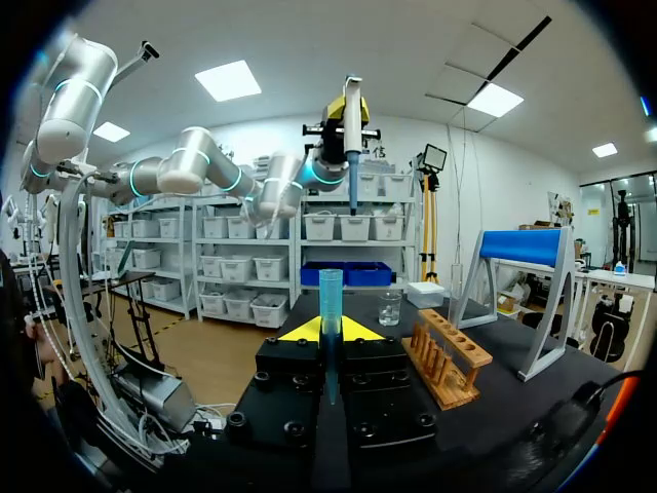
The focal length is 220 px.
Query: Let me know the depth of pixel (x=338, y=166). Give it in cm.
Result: Its depth is about 46.8 centimetres.
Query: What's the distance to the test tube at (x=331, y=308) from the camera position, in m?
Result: Maybe 0.100 metres.
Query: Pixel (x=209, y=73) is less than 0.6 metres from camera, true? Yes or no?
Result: No
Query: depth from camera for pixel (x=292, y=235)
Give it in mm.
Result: It's about 2034 millimetres away.
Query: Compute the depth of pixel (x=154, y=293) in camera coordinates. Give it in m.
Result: Depth: 2.133 metres.
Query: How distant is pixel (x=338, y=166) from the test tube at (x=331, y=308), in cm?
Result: The distance is about 41.7 centimetres.
